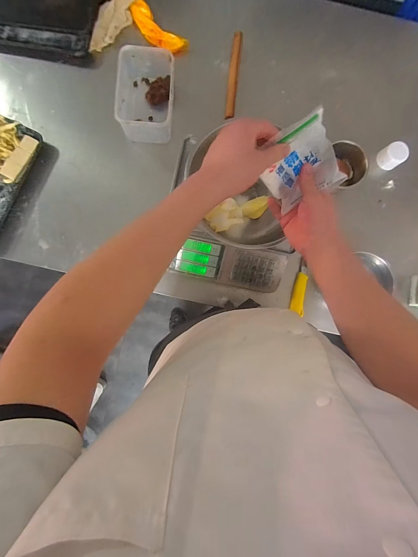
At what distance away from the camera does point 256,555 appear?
0.138 meters

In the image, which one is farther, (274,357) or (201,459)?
(274,357)

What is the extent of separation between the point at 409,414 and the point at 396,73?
3.119 feet

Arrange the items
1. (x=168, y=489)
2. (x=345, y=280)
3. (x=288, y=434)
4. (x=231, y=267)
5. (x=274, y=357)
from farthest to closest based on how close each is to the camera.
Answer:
1. (x=231, y=267)
2. (x=345, y=280)
3. (x=274, y=357)
4. (x=288, y=434)
5. (x=168, y=489)

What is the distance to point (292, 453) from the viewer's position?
188 millimetres

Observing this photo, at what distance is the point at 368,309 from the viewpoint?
0.378 metres

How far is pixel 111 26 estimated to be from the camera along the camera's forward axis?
0.754 metres

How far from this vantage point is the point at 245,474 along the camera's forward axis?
0.579ft

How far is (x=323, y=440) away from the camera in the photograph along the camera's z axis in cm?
19.3

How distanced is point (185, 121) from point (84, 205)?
383mm

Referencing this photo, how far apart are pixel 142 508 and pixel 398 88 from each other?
3.577ft

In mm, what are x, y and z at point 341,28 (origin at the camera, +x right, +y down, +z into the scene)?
(355, -670, 703)

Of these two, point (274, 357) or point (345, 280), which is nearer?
point (274, 357)

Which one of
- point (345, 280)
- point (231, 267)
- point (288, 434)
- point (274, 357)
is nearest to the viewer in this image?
point (288, 434)

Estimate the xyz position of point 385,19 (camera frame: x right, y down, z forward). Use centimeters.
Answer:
(46.3, -68.1, 68.9)

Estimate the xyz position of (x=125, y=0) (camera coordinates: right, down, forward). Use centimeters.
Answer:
(-24.3, -80.8, 76.1)

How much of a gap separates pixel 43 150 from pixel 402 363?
971 mm

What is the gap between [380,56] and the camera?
2.393ft

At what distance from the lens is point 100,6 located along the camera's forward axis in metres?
0.757

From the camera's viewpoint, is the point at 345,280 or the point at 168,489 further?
the point at 345,280

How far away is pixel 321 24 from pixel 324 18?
0.48 inches

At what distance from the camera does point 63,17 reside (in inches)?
29.76

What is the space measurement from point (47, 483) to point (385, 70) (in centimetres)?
110.5
